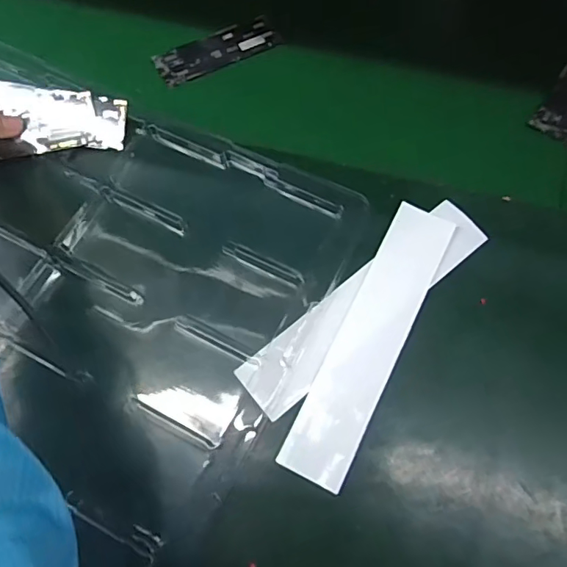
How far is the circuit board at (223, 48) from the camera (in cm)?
49.6
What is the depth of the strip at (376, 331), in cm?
36.8
